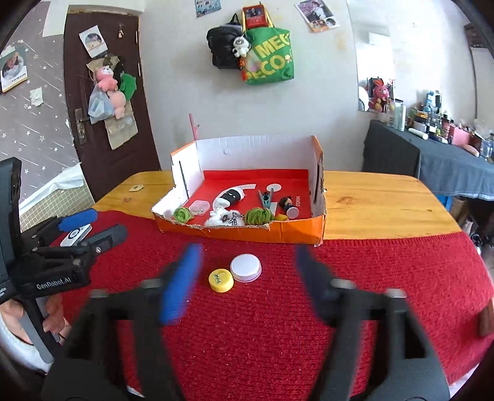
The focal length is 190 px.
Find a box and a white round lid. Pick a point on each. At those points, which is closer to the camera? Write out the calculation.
Box: pixel (206, 166), depth ≈ 46.4 cm
White round lid: pixel (246, 266), depth ≈ 22.8 cm
Comparison: 22.8 < 46.4
Answer: white round lid
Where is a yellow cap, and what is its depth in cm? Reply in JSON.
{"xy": [220, 279], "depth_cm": 21.3}
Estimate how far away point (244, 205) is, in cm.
37.0
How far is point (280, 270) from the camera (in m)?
0.229
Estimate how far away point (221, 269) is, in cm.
22.7
